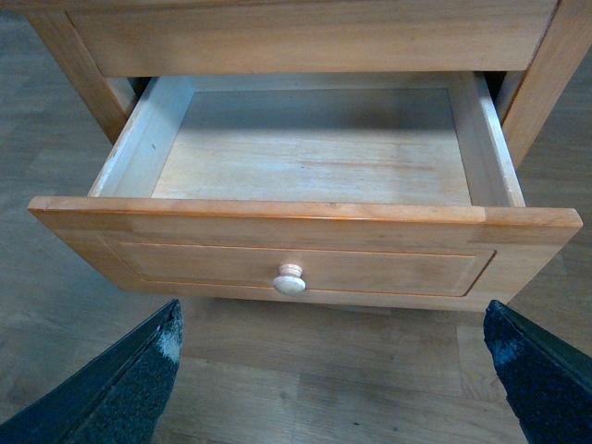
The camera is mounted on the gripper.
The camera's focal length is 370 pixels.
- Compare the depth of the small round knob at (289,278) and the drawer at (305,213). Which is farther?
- the small round knob
